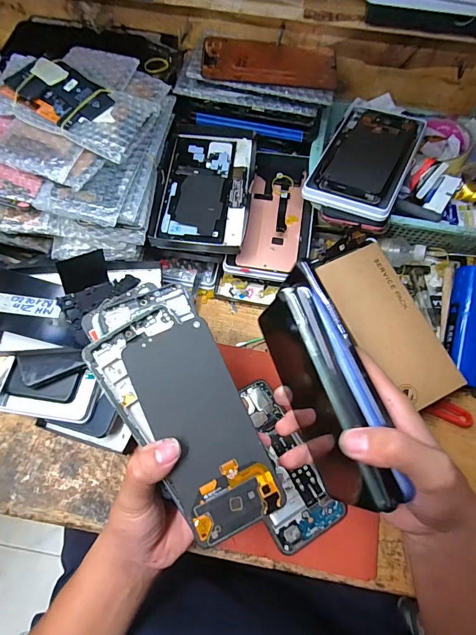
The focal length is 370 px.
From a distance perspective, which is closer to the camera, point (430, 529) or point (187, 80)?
point (430, 529)

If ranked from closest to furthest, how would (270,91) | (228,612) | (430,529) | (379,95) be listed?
1. (430,529)
2. (228,612)
3. (270,91)
4. (379,95)

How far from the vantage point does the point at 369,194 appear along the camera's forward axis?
0.416 m

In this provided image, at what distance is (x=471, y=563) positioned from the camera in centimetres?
25.4

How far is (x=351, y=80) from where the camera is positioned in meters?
0.482

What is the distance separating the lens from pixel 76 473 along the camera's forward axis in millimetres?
393

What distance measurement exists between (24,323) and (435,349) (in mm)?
421

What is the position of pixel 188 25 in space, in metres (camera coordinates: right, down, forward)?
(-0.060, -0.355, 0.457)

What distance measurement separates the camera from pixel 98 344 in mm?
286

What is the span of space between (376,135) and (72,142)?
354mm

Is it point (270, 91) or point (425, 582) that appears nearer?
point (425, 582)

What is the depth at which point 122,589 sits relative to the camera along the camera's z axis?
292 mm

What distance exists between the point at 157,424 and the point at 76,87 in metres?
0.337

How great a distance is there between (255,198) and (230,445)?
318mm

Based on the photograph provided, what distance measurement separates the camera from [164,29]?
0.469 metres

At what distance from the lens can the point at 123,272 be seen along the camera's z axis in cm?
44.3

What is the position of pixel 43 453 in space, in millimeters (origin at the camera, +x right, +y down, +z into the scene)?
(-208, 144, 399)

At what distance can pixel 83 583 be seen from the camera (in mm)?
295

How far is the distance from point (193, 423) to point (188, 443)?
0.049ft

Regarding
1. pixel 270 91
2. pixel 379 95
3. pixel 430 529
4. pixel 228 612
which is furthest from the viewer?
pixel 379 95

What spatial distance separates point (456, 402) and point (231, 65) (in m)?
0.462

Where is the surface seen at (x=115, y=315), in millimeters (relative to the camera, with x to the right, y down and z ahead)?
(-101, -2, 308)

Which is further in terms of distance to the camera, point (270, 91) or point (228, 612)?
point (270, 91)
